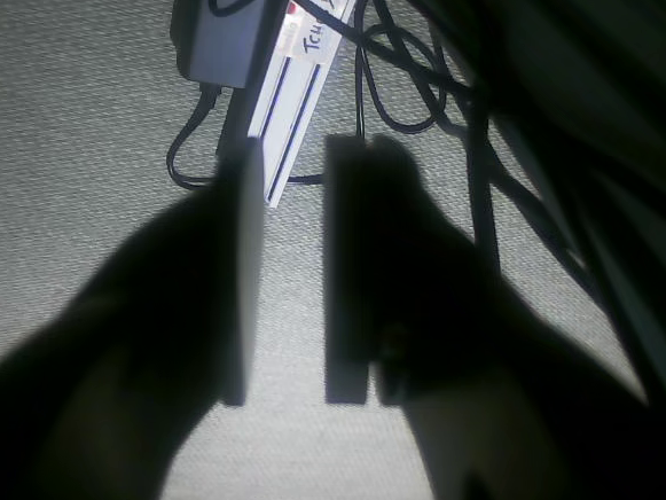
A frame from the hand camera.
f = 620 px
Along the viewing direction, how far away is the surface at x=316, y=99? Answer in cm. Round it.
62 centimetres
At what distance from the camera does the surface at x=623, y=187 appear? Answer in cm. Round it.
17 centimetres
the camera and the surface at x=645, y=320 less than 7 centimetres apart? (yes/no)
no
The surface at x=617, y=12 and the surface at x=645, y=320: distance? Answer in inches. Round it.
4 inches
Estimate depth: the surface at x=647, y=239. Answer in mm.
162 millimetres
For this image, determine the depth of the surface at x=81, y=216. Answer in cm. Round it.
76 centimetres
